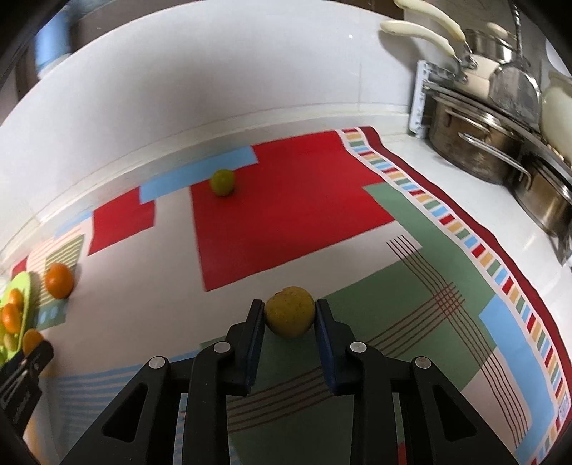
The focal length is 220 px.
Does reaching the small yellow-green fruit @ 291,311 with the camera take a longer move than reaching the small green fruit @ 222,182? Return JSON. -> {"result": "no"}
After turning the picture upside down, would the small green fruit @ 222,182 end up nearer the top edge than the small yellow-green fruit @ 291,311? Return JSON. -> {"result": "no"}
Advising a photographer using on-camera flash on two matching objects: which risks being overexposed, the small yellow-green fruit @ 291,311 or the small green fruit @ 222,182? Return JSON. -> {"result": "the small yellow-green fruit"}
